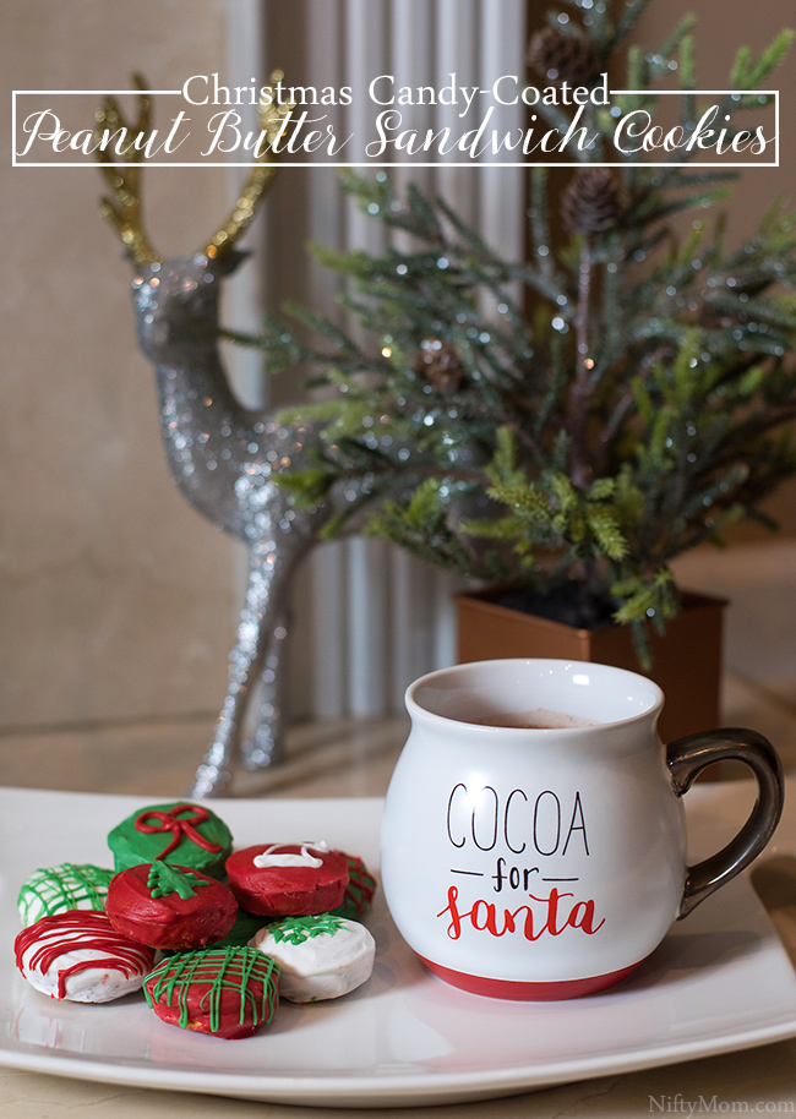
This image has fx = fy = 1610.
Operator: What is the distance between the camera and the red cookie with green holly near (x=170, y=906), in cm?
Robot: Approximately 56.8 centimetres.
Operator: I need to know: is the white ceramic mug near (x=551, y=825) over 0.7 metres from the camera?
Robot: no
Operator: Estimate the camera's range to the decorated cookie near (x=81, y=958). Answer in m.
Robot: Depth: 0.567 metres.
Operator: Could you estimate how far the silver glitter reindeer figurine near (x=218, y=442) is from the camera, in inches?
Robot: That's 34.0 inches.
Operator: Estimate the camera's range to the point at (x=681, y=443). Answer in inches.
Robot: Estimated at 30.1 inches.
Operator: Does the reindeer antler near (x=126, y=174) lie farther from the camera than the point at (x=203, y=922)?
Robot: yes
